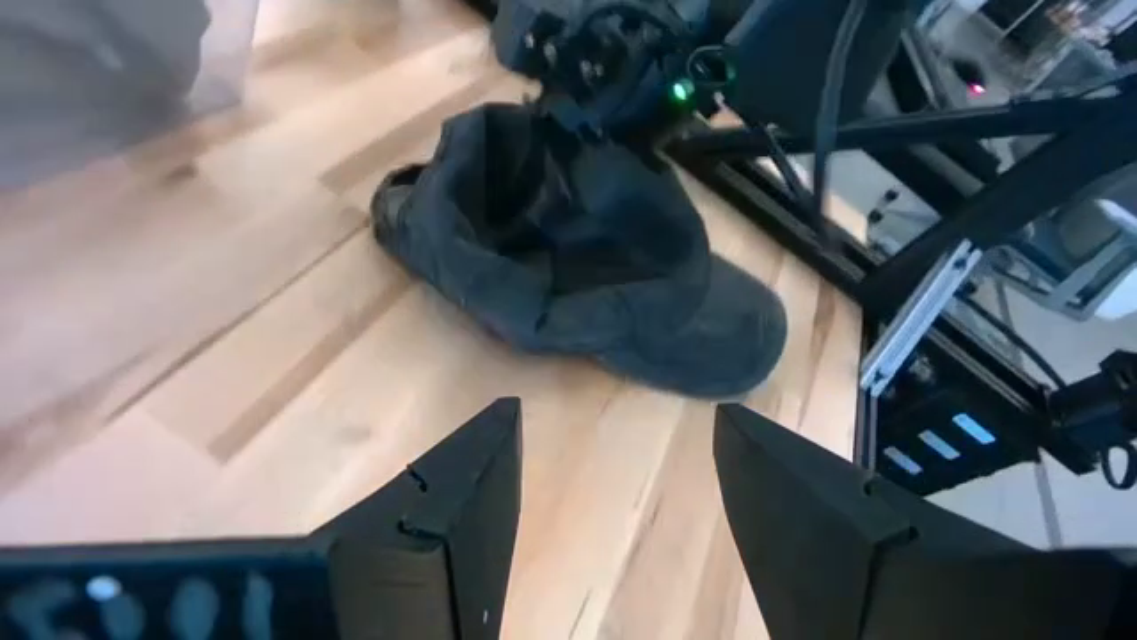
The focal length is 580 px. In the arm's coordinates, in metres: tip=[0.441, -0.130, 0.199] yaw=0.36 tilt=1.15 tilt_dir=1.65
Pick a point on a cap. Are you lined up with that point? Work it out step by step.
Cap: at (613, 296)
Going straight down, the gripper lands at: (351, 639)
Offset right in the picture ≈ 0.072 m
Offset up in the picture ≈ 0.154 m
Picture right, in the arm's axes = (cos(yaw), sin(yaw)) = (cos(0.36), sin(0.36)) = (0.936, 0.352)
Picture up, in the arm's axes = (-sin(yaw), cos(yaw)) = (-0.352, 0.936)
Move = offset right × picture right + offset up × picture up = 0.072 × (0.936, 0.352) + 0.154 × (-0.352, 0.936) = (0.013, 0.169) m
Target = tip + move = (0.441, -0.130) + (0.013, 0.169) = (0.454, 0.039) m
Distance to move = √(0.013² + 0.169²) = 0.169 m
Lined up (within 0.02 m)? 0.169 ≥ 0.02, so no
